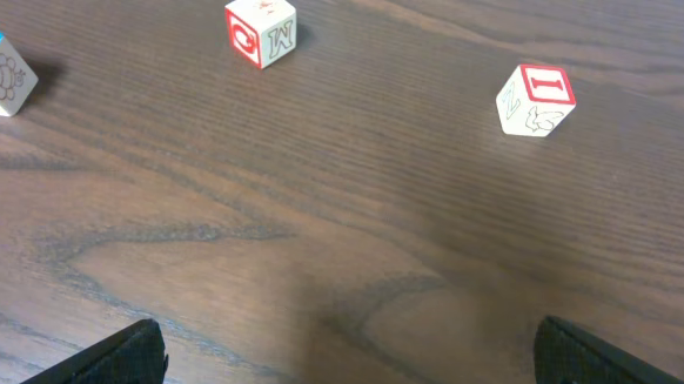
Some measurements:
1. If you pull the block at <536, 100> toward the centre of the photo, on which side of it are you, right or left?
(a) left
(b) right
a
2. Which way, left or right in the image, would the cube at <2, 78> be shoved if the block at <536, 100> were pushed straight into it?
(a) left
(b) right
a
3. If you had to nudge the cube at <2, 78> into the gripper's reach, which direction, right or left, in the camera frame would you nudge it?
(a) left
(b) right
b
